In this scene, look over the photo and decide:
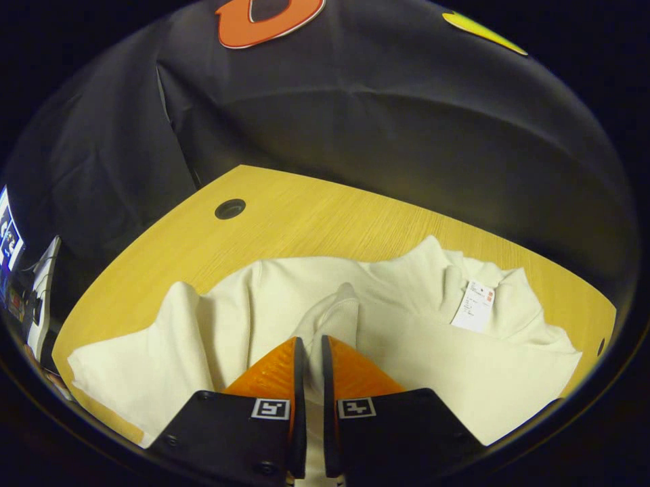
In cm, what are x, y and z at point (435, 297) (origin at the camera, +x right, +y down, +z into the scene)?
(10.6, 5.8, 18.4)

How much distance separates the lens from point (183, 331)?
14.4 centimetres

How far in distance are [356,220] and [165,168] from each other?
63.8 cm

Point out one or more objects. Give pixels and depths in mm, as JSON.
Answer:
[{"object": "shirt", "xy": [420, 352], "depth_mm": 146}]

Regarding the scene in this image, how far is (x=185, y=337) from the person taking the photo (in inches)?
5.53

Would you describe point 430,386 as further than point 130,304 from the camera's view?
No

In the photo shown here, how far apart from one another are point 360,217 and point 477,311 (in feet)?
0.66

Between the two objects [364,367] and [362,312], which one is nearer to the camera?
[364,367]

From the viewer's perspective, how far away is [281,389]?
74 mm

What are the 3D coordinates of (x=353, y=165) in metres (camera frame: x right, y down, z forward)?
(0.048, -0.144, 0.332)

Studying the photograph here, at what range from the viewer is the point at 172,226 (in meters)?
0.32

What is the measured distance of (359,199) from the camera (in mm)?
328

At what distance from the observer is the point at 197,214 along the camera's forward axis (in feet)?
1.12

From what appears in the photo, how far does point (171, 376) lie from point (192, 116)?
2.149 ft

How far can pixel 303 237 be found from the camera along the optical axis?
0.28 meters

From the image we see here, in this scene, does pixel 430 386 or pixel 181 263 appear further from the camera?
pixel 181 263

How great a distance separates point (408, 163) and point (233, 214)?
0.28 meters

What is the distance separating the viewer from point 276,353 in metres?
0.11
